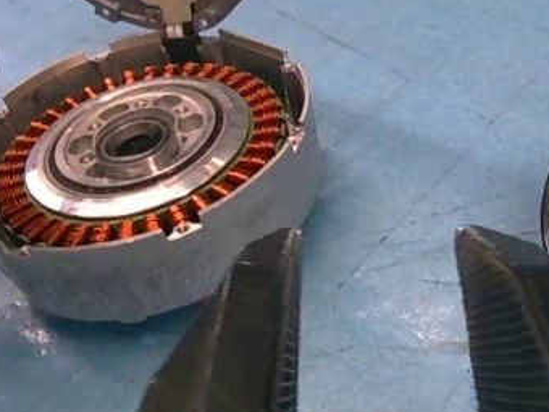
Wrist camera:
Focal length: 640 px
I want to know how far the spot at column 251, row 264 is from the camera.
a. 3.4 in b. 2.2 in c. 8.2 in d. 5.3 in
a

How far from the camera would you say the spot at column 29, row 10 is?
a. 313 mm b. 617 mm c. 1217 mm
a

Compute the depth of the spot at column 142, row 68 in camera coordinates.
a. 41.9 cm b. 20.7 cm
b

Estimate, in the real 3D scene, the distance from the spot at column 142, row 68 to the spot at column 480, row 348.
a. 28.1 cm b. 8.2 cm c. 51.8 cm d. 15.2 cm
d

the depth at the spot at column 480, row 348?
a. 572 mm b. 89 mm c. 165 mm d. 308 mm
b

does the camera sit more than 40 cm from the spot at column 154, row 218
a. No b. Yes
a

